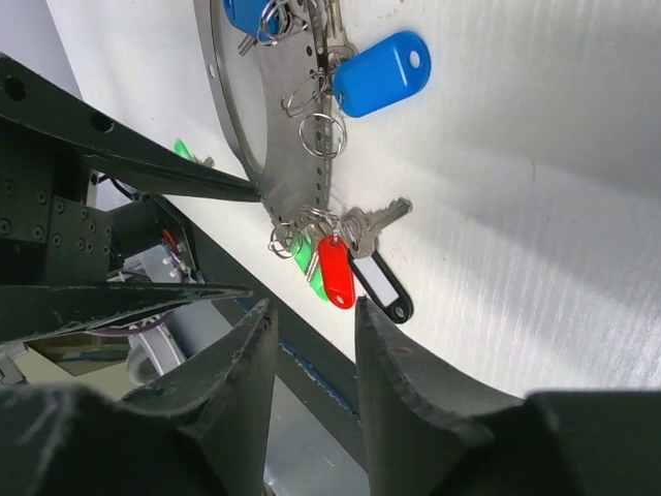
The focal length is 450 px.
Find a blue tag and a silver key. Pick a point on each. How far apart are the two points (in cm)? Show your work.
Blue tag: at (381, 76), depth ≈ 16.5 cm
Silver key: at (372, 221), depth ≈ 21.4 cm
Gap in the image plane ≈ 5.1 cm
Depth gap = 21.4 - 16.5 = 4.9 cm
Total distance = √(gap in the image plane² + depth gap²) = √(5.1² + 4.9²) = 7.1 cm
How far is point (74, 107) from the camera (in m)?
0.169
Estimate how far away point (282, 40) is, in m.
0.205
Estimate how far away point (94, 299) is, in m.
0.178
